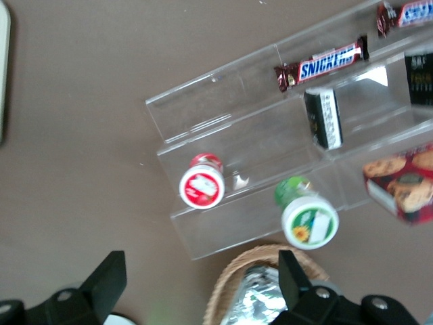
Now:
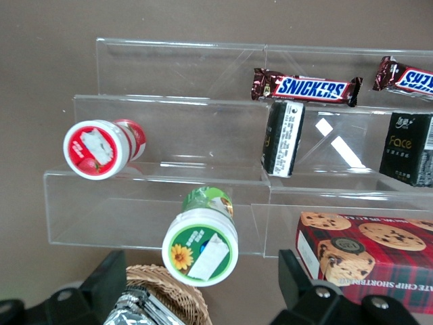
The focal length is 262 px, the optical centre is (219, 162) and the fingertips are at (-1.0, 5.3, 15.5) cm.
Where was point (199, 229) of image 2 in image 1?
[305, 213]
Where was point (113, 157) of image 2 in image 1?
[217, 187]
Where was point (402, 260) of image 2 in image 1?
out of view
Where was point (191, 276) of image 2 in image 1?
[311, 243]
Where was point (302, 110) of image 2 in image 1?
[333, 93]
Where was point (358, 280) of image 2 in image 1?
[426, 202]
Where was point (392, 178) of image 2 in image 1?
[425, 105]
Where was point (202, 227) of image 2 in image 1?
[307, 210]
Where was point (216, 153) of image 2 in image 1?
[276, 148]
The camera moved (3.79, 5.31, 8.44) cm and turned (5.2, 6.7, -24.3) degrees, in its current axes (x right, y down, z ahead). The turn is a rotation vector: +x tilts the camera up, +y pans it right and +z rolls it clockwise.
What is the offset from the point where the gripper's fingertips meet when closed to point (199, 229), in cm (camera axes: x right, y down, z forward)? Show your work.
Same point in image 1: (305, 213)
Lens distortion: small
Without the rotation = (305, 213) rotated by (-5.2, -6.7, 24.3) degrees = (242, 261)
Disparity in x = 242 − 199 = 43 px
Pixels from centre = 242 − 219 = 23 px
Depth = (focal length × move right − pixels from centre × move ahead) ÷ disparity = (262 × 3.79 − 23 × 8.44) ÷ 43 = (992.98 − 194.12) ÷ 43 = 798.86 ÷ 43 = 18.6 cm
Right of the camera = (x − centre x) × depth ÷ focal length = (199 − 219) × 18.6 ÷ 262 = -1.4 cm
Down from the camera = (y − centre y) × depth ÷ focal length = (229 − 162) × 18.6 ÷ 262 = 4.8 cm
Offset = (right, down, depth) − fingertips = (-1.4, 4.8, 18.6) − (-1.0, 5.3, 15.5) = (-0.4, -0.5, 3.1) cm
Between the fingers? no
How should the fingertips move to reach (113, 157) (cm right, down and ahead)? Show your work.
Same point in image 1: (217, 187)
Lens distortion: small
Without the rotation = (217, 187) rotated by (-5.2, -6.7, 24.3) degrees = (171, 201)
Disparity in x = 171 − 113 = 58 px
Pixels from centre = 171 − 219 = -48 px
Depth = (focal length × move right − pixels from centre × move ahead) ÷ disparity = (262 × 3.79 − (-48) × 8.44) ÷ 58 = (992.98 − (-405.12)) ÷ 58 = 1398.1 ÷ 58 = 24.1 cm
Right of the camera ≈ -9.9 cm
Down from the camera ≈ -0.5 cm
Offset = (right, down, depth) − fingertips = (-9.9, -0.5, 24.1) − (-1.0, 5.3, 15.5) = (-8.9, -5.8, 8.6) cm
Between the fingers? no
